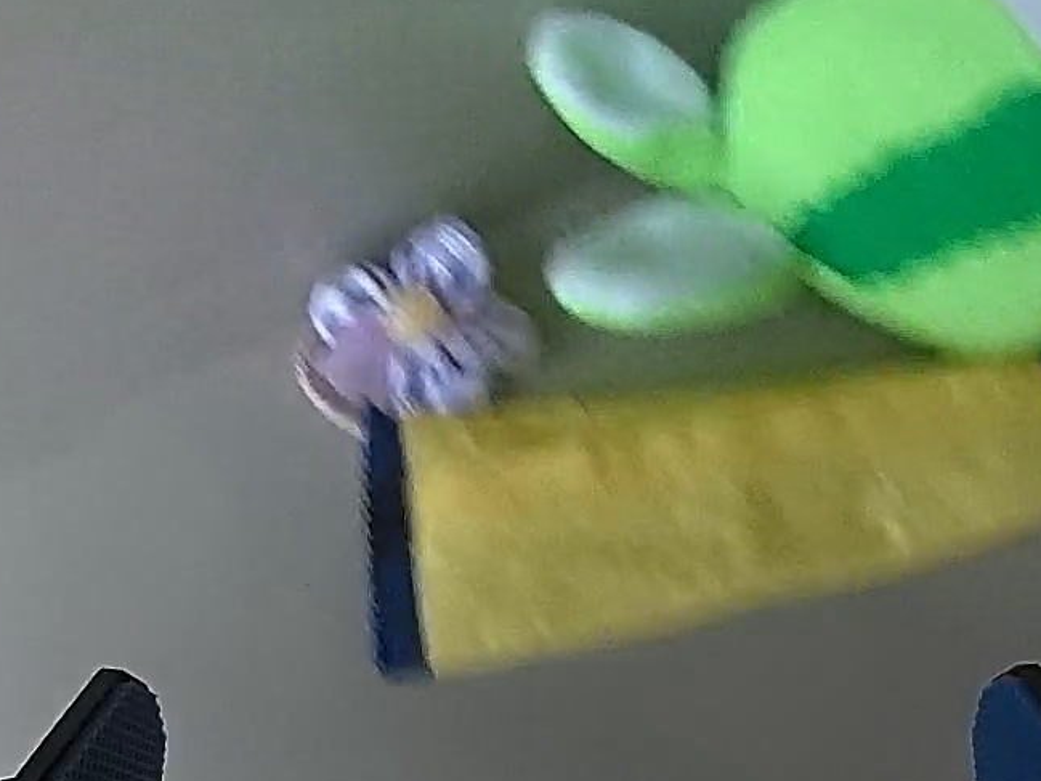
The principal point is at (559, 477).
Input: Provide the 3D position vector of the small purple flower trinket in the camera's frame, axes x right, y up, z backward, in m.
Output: [-0.028, 0.019, -0.183]
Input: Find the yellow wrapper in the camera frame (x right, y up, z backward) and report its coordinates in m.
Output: [0.030, -0.013, -0.168]
